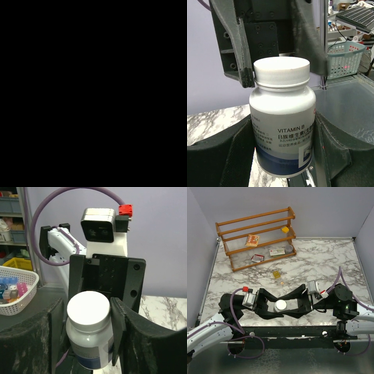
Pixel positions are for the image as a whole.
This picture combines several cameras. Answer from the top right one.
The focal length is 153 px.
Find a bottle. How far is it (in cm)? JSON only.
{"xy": [282, 117], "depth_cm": 9.5}
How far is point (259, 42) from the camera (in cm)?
15.9
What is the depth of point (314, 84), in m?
0.866
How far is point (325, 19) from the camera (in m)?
0.667
